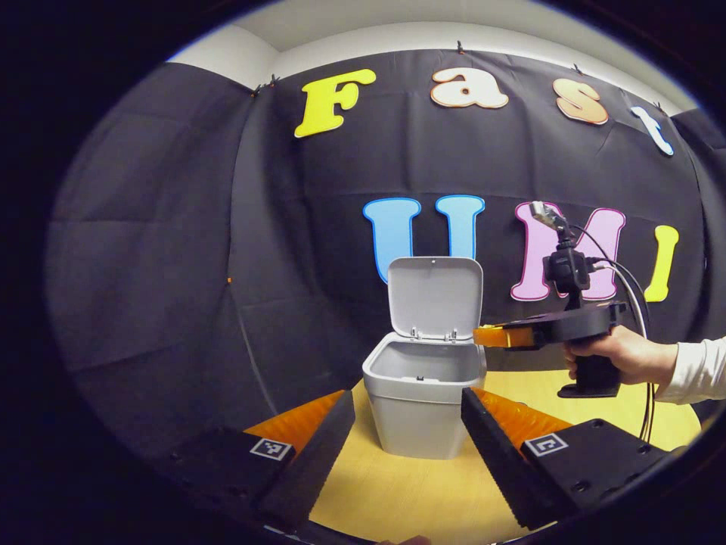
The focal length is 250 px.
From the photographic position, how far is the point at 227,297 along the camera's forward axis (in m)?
0.685

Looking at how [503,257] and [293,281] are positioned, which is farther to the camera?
[293,281]

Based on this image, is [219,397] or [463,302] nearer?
[463,302]

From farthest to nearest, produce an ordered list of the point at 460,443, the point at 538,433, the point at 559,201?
the point at 559,201, the point at 460,443, the point at 538,433

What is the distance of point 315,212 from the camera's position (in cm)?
75.6

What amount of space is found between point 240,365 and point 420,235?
0.743m

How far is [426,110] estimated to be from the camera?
54.3cm

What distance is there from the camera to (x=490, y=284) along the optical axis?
60.2 centimetres

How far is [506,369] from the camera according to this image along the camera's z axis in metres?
0.674

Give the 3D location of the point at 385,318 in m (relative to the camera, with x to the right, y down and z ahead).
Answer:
(0.069, 0.165, 0.755)

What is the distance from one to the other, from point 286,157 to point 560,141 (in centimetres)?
86.4

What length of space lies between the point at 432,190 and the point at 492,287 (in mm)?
349

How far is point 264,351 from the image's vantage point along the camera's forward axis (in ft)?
2.495

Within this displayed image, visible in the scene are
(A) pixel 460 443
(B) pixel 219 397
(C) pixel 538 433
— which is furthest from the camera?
(B) pixel 219 397

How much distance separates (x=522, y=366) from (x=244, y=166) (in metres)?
1.245

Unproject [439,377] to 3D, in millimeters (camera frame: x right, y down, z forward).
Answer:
(181, 297, 527)

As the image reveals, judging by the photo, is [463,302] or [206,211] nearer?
[463,302]

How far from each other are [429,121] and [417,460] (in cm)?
99.0

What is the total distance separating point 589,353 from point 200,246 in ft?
2.784

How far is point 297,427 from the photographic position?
9.1 centimetres

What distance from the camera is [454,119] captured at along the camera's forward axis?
520 millimetres

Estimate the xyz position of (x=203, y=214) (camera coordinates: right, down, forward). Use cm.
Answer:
(-49.0, -19.6, 59.8)

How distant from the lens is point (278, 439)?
0.077 metres
